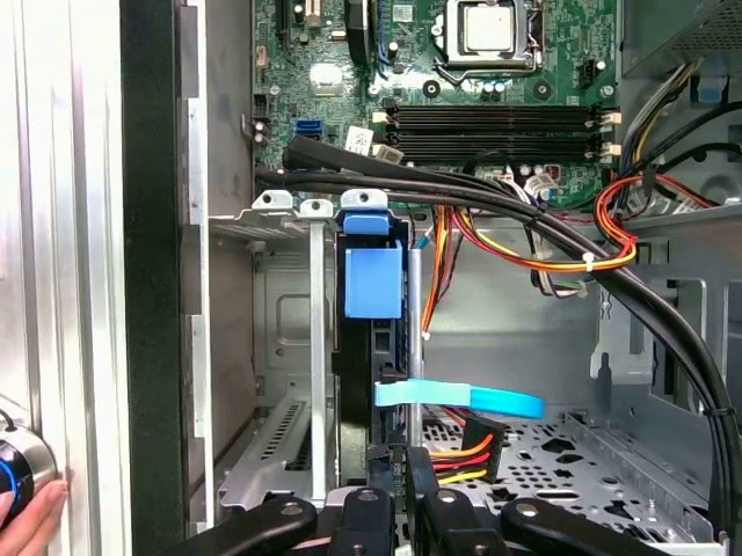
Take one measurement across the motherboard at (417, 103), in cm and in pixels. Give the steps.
Real span ≈ 24.2 cm
Edge pixels: (255, 103), (615, 103)
Apparent span = 615 − 255 = 360 px
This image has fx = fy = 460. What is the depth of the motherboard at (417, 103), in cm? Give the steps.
Distance from the camera = focal length × real span ÷ apparent span = 460 × 24.2 ÷ 360 = 30.9 cm
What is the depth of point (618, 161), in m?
0.31
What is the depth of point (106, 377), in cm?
33.4
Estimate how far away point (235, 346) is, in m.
0.28
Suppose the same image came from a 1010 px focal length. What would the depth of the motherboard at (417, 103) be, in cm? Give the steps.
Distance from the camera = focal length × real span ÷ apparent span = 1010 × 24.2 ÷ 360 = 67.9 cm
